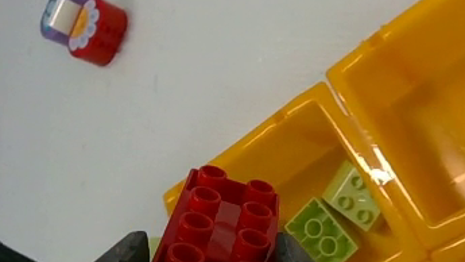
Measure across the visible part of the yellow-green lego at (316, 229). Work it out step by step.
Actual size ≈ 4.7 cm
Opposite edges: (299, 210), (345, 261)
Size in pixels = √((345 - 299)² + (261 - 210)²) = 69 px
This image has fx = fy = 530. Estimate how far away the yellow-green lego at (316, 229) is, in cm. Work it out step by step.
Depth = focal length · actual size / size in pixels = 530 · 4.7 / 69 = 36.1 cm
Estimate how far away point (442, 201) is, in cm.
31.2
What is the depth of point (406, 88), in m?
0.351
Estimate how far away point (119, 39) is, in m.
0.528
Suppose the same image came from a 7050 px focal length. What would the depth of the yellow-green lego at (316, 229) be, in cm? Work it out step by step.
Depth = focal length · actual size / size in pixels = 7050 · 4.7 / 69 = 480.2 cm
